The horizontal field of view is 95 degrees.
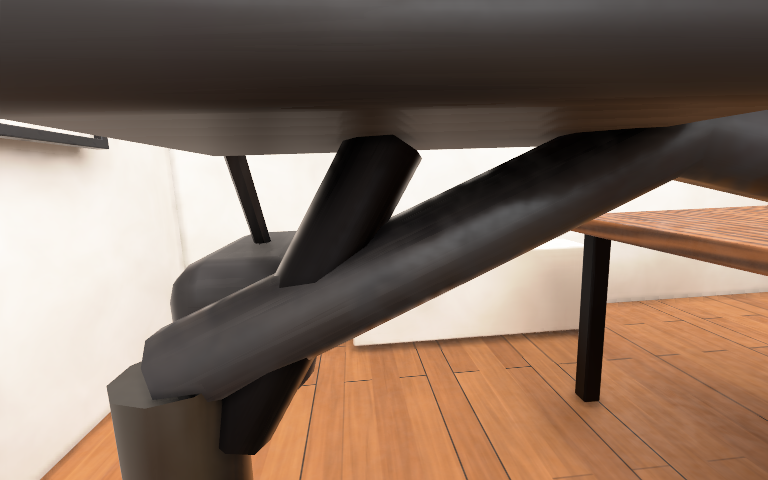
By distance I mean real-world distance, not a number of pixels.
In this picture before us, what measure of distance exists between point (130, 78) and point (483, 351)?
2007mm

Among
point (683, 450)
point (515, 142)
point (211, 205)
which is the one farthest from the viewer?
point (211, 205)

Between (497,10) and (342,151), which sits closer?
(497,10)

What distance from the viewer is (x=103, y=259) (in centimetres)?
150.2

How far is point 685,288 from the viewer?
2.56m

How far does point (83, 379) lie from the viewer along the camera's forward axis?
136.0 centimetres

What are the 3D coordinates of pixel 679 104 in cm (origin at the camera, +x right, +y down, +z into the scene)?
(10.3, -4.7, 12.4)

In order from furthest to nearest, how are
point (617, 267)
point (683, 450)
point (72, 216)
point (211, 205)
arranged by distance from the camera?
point (617, 267), point (211, 205), point (72, 216), point (683, 450)

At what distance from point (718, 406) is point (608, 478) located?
2.306 ft

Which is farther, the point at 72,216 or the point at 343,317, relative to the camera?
the point at 72,216

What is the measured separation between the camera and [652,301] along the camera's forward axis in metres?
2.53

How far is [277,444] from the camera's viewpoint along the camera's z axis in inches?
50.35

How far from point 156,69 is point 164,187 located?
2283mm

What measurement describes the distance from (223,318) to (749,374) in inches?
90.79

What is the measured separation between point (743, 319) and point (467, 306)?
5.751 feet

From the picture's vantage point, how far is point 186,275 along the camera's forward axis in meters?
0.32

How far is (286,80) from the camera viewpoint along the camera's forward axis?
0.319ft

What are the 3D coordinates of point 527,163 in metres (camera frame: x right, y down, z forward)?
(0.079, -0.042, 0.196)

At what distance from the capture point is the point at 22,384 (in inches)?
43.87

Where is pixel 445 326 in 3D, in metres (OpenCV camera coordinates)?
(0.344, 0.484, 1.988)

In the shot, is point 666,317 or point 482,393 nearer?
point 482,393

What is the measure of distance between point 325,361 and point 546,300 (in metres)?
1.27

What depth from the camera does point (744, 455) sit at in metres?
1.16
